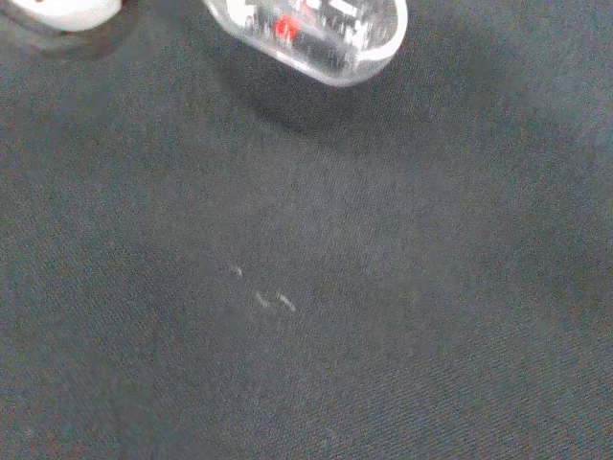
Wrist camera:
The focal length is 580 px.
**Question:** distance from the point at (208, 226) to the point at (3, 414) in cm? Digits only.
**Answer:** 6.3

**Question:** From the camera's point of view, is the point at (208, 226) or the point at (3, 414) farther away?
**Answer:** point at (208, 226)

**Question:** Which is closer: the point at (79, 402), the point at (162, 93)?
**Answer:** point at (79, 402)

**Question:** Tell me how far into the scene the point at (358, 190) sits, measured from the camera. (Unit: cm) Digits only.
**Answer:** 16.6

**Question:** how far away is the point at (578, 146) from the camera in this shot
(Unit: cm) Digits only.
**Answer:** 18.5

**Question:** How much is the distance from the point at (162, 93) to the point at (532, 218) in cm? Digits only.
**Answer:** 11.2

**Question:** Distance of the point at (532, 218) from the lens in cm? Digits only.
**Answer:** 17.2

